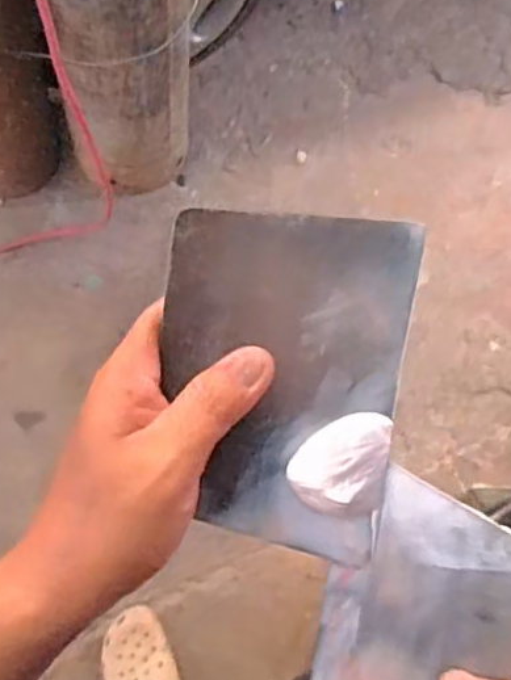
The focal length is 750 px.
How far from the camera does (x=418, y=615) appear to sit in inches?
12.69

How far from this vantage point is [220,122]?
173.1cm

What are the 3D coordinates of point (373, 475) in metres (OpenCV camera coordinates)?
(0.046, 0.051, 0.310)

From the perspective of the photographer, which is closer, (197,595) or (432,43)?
(197,595)

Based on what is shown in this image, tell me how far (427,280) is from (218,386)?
1.44 m

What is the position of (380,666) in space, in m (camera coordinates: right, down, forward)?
(0.050, 0.131, 0.336)

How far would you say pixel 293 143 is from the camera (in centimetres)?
170.7

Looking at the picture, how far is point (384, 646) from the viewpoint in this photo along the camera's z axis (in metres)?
0.33

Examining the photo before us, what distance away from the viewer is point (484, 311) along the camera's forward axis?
1.63 meters

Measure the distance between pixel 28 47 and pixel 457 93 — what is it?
3.524 ft

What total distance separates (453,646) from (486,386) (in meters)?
1.33

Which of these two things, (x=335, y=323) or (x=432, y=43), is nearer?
(x=335, y=323)

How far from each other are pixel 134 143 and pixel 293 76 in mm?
539

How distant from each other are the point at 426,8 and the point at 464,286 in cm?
80.4

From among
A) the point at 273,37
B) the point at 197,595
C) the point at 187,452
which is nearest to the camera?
the point at 187,452

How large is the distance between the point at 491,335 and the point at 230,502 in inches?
54.53

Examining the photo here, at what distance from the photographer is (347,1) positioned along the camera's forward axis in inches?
74.66

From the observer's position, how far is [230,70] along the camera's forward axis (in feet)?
5.69

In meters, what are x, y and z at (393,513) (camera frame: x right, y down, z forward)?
(0.055, 0.067, 0.320)

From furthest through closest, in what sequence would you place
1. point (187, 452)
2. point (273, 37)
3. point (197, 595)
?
point (273, 37), point (197, 595), point (187, 452)

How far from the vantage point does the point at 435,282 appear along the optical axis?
5.489 feet

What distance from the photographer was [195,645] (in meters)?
1.37
